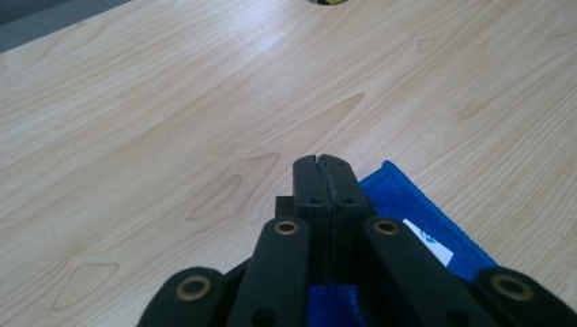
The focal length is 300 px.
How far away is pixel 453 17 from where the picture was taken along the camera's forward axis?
237mm

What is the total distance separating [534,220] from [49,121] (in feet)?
0.941

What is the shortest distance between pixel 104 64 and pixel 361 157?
18.7cm

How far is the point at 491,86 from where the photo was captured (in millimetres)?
202

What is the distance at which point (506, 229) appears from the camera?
0.154 m

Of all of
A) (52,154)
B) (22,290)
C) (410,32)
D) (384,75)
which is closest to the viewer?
(22,290)

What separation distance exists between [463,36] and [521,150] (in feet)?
0.338

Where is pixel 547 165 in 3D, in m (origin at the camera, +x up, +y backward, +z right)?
(-0.001, -0.174, 0.153)

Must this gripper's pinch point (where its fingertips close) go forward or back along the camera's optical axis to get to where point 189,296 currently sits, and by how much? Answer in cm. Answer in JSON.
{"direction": "back", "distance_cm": 5.9}

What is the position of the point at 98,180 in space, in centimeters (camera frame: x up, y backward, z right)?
(-0.9, -16.4, -10.6)

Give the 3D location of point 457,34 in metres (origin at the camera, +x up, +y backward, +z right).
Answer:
(0.100, -0.227, 0.131)

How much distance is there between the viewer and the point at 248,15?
233 mm

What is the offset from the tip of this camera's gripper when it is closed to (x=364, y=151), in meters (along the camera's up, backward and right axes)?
(0.014, -0.062, 0.035)

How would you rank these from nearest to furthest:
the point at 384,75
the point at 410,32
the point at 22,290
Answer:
the point at 22,290 < the point at 384,75 < the point at 410,32

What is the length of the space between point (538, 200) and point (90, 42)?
30.9 centimetres

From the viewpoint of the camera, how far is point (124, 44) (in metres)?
0.215

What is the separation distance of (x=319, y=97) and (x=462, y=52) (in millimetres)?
118

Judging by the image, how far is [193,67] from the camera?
0.205 m

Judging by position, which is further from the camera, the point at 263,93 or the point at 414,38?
the point at 414,38

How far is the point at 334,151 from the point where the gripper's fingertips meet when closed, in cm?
6.6

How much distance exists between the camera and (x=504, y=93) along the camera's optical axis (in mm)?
200

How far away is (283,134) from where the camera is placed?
7.10 inches

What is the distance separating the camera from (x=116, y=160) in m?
0.170

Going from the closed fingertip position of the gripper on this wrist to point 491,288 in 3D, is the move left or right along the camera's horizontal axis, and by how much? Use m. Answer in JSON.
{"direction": "right", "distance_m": 0.029}

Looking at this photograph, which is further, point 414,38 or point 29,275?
point 414,38

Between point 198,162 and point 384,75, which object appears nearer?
point 198,162

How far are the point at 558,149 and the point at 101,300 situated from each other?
0.265 metres
